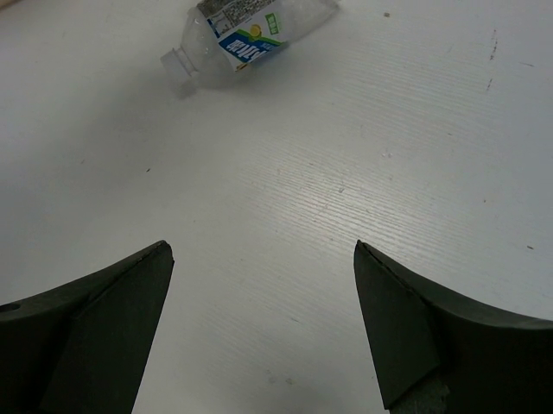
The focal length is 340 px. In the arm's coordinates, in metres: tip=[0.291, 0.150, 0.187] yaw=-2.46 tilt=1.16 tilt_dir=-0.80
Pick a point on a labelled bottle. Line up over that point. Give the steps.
Labelled bottle: at (229, 34)
Going straight down, the gripper lands at: (307, 277)
Error right in the picture ≈ -0.062 m
Error up in the picture ≈ 0.223 m
Picture right, in the arm's axes = (cos(yaw), sin(yaw)) = (cos(-2.46), sin(-2.46)) = (-0.777, -0.630)
Picture up, in the arm's axes = (-sin(yaw), cos(yaw)) = (0.630, -0.777)
Move = error right * picture right + error up * picture up = -0.062 * (-0.777, -0.630) + 0.223 * (0.630, -0.777) = (0.189, -0.134) m
Target = tip + move = (0.291, 0.150) + (0.189, -0.134) = (0.480, 0.016) m
Distance to move = sqrt(0.189^2 + (-0.134)^2) = 0.232 m
Lined up before the move (within 0.02 m)? 0.232 >= 0.02, so no
